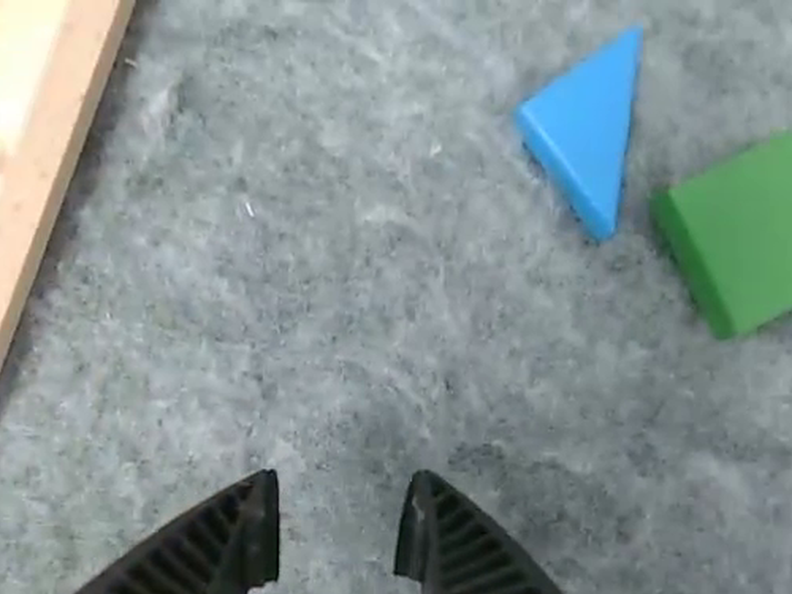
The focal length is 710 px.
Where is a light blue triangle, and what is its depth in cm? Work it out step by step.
Position in the image: (586, 129)
Edge pixels: (516, 119), (629, 134)
Span in pixels = √((629 − 516)² + (134 − 119)²) = 114 px
Physical span ≈ 2.4 cm
Distance from the camera = focal length × physical span ÷ span in pixels = 710 × 2.4 ÷ 114 = 14.9 cm
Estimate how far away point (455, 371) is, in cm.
16.1
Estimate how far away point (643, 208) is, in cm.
16.4
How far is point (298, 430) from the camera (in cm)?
15.9
